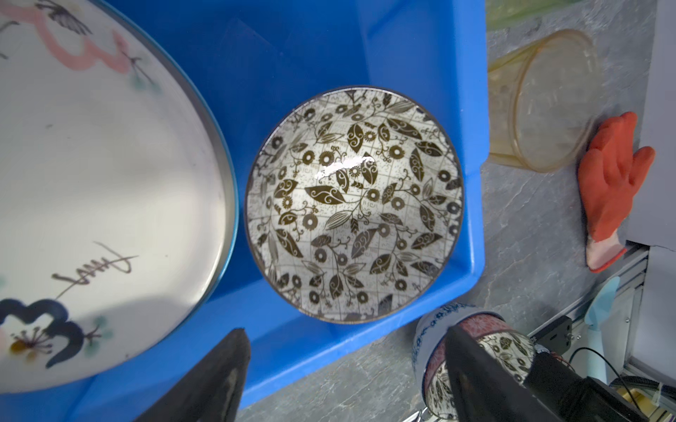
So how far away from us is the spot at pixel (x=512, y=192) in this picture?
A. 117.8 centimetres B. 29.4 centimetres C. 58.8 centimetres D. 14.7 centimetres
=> B.
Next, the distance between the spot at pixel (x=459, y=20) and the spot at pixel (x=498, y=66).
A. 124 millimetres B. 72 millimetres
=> B.
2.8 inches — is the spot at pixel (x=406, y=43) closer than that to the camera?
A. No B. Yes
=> A.
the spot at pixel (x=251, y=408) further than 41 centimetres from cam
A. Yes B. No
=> B.
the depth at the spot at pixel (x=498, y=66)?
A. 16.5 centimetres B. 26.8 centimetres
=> A.
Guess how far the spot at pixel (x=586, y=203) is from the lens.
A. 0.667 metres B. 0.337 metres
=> B.
